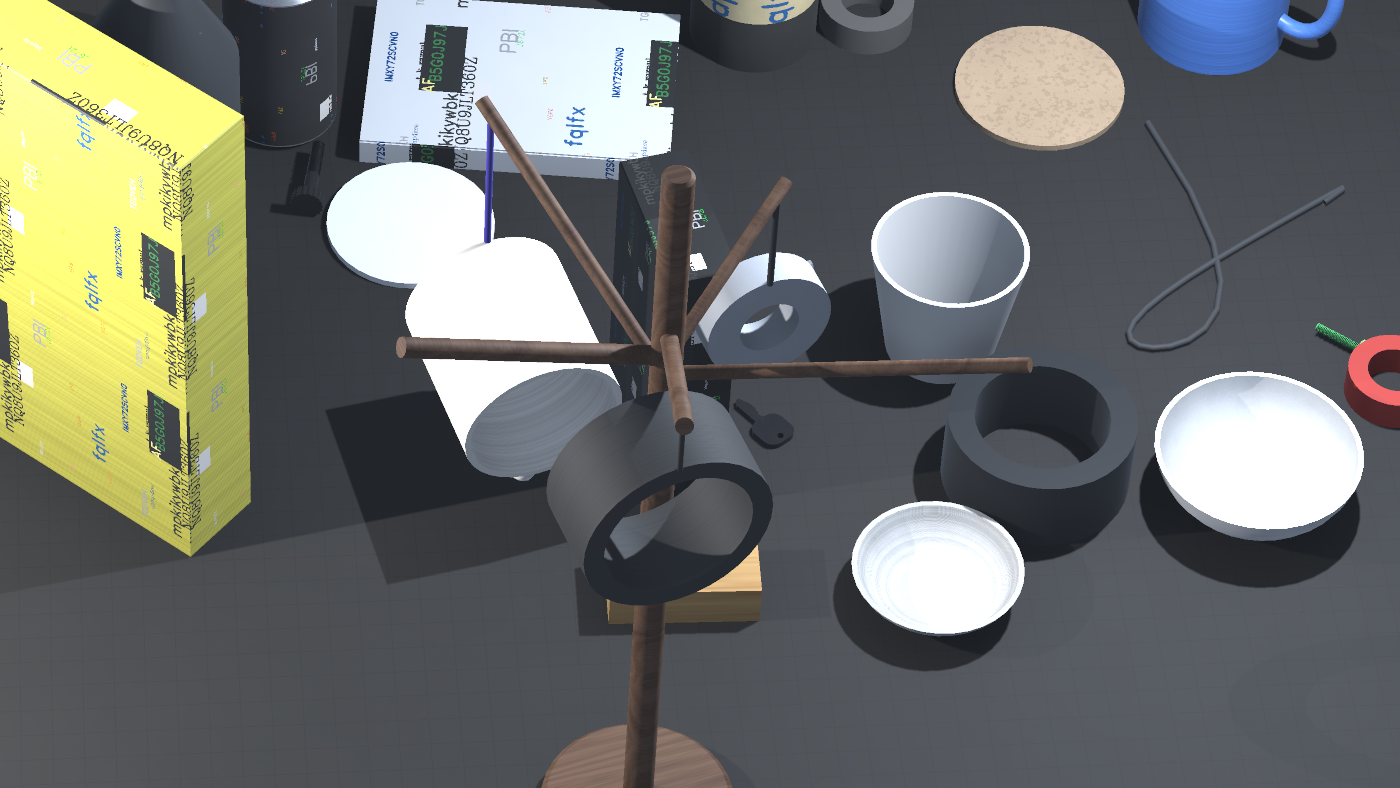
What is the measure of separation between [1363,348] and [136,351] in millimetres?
709

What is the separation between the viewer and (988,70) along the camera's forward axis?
3315mm

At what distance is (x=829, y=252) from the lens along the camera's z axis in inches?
126.52

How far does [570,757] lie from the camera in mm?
2939

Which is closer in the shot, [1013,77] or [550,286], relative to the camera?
[550,286]

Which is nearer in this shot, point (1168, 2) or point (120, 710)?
point (120, 710)

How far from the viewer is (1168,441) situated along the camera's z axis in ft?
10.156

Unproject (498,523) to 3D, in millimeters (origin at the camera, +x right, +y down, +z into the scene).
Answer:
(-111, 71, 3064)

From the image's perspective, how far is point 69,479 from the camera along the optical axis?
3.067m

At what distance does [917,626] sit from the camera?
3.000 meters

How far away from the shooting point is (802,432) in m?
3.119

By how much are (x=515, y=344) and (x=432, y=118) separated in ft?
2.120

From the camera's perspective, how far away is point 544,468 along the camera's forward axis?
2.783 meters

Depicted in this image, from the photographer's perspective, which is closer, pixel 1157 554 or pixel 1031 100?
pixel 1157 554

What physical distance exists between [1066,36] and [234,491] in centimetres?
62.1

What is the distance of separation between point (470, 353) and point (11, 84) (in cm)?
38.2

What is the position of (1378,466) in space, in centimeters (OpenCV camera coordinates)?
(38.1, 4.1, 312.4)
